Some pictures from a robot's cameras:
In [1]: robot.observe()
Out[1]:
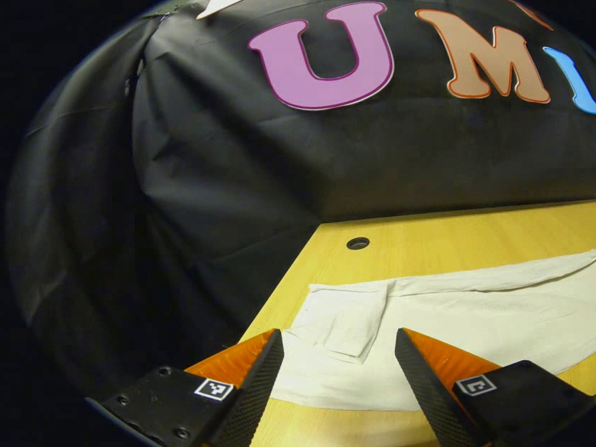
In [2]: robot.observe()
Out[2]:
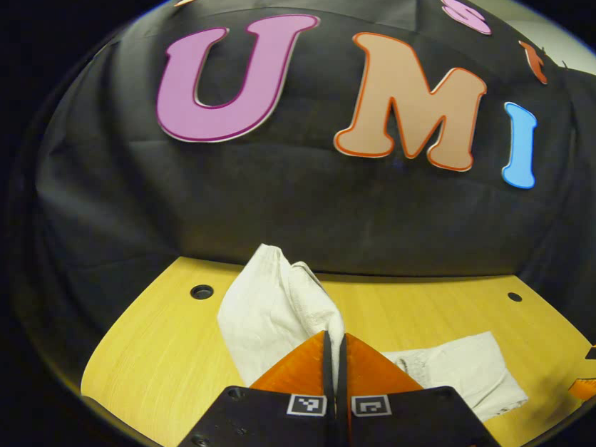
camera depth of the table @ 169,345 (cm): 30.5
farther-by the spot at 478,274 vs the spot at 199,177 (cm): 11.9
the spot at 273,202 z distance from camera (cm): 45.5
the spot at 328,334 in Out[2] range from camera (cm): 12.5
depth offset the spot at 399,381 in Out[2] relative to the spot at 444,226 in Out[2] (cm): -39.2
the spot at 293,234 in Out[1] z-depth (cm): 65.2
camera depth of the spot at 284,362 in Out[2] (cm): 9.5
